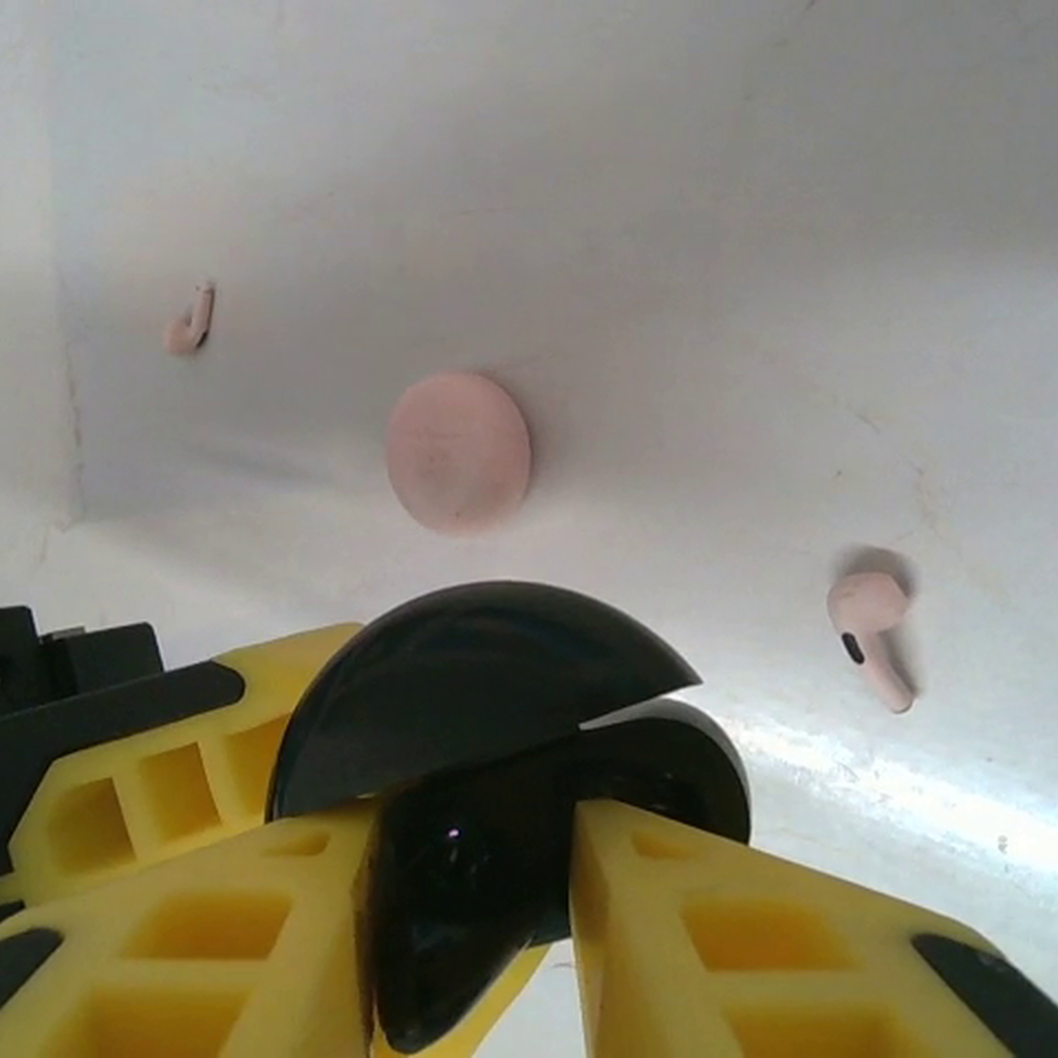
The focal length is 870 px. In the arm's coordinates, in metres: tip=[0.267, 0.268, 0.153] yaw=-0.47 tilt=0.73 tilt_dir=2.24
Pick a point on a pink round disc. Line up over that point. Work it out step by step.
Pink round disc: pixel (459, 448)
Going straight down, the gripper lands at: (484, 838)
Offset right in the picture ≈ -0.107 m
Offset up in the picture ≈ 0.027 m
Picture right, in the arm's axes = (cos(yaw), sin(yaw)) = (cos(-0.47), sin(-0.47)) = (0.892, -0.453)
Picture up, in the arm's axes = (-sin(yaw), cos(yaw)) = (0.453, 0.892)
Move = offset right * picture right + offset up * picture up = -0.107 * (0.892, -0.453) + 0.027 * (0.453, 0.892) = (-0.083, 0.073) m
Target = tip + move = (0.267, 0.268) + (-0.083, 0.073) = (0.184, 0.341) m
Length of the move = sqrt((-0.083)^2 + 0.073^2) = 0.111 m
Lined up to begin with (within 0.02 m)? 0.111 >= 0.02, so no
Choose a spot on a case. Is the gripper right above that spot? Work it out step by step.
Case: pixel (664, 761)
Going straight down, the gripper lands at: (484, 838)
Offset right in the picture ≈ 0.015 m
Offset up in the picture ≈ 0.010 m
Picture right, in the arm's axes = (cos(yaw), sin(yaw)) = (cos(-0.47), sin(-0.47)) = (0.892, -0.453)
Picture up, in the arm's axes = (-sin(yaw), cos(yaw)) = (0.453, 0.892)
Move = offset right * picture right + offset up * picture up = 0.015 * (0.892, -0.453) + 0.010 * (0.453, 0.892) = (0.018, 0.002) m
Target = tip + move = (0.267, 0.268) + (0.018, 0.002) = (0.285, 0.270) m
Length of the move = sqrt(0.018^2 + 0.002^2) = 0.018 m
Lined up (within 0.02 m)? 0.018 < 0.02, so yes
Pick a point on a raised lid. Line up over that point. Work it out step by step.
Raised lid: pixel (457, 664)
Going straight down, the gripper lands at: (484, 838)
Offset right in the picture ≈ 0.003 m
Offset up in the picture ≈ 0.023 m
Picture right, in the arm's axes = (cos(yaw), sin(yaw)) = (cos(-0.47), sin(-0.47)) = (0.892, -0.453)
Picture up, in the arm's axes = (-sin(yaw), cos(yaw)) = (0.453, 0.892)
Move = offset right * picture right + offset up * picture up = 0.003 * (0.892, -0.453) + 0.023 * (0.453, 0.892) = (0.013, 0.019) m
Target = tip + move = (0.267, 0.268) + (0.013, 0.019) = (0.280, 0.287) m
Length of the move = sqrt(0.013^2 + 0.019^2) = 0.023 m
Lined up to begin with (within 0.02 m)? 0.023 >= 0.02, so no
